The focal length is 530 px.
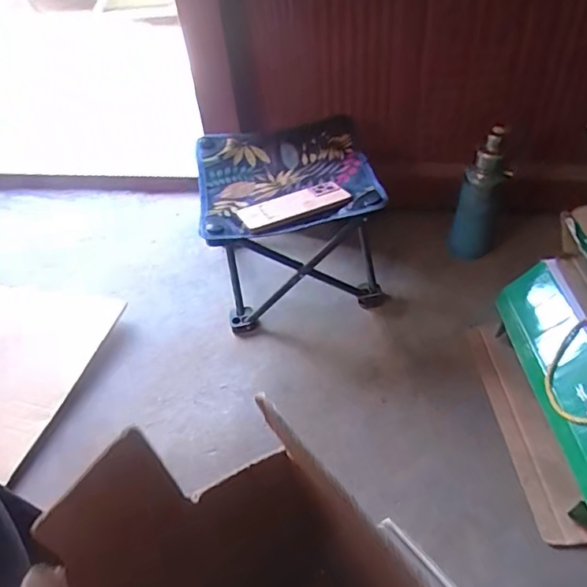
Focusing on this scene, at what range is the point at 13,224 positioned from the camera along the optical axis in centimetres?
109.9

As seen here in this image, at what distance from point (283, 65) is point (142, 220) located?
42.2cm

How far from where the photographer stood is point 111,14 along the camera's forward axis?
7.582 feet

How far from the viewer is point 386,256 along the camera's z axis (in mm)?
1026

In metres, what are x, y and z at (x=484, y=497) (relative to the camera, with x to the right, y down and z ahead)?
(0.241, 0.258, 0.670)

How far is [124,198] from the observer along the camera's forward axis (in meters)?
1.145

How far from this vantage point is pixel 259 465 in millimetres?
333

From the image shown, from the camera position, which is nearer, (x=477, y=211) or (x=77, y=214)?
(x=477, y=211)

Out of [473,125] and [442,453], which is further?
[473,125]

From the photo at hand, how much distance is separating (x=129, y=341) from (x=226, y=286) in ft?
0.645

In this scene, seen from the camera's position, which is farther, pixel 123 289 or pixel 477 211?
pixel 123 289

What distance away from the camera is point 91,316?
895mm

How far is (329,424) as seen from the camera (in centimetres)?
76.5

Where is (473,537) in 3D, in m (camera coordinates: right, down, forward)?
(0.218, 0.295, 0.640)

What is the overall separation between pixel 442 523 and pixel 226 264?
572 mm

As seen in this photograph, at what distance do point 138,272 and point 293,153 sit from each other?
1.241ft

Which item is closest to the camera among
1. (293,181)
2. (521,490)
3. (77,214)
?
(521,490)

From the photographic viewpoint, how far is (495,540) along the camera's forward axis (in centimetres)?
63.4

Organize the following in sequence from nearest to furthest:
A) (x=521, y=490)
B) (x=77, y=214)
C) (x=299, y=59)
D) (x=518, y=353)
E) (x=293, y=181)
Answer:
(x=521, y=490)
(x=518, y=353)
(x=293, y=181)
(x=299, y=59)
(x=77, y=214)

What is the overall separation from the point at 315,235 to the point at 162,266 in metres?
0.301

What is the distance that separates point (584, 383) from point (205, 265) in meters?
0.654

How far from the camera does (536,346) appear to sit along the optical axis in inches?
28.13

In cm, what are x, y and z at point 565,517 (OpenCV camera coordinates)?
(33.1, 27.3, 64.6)
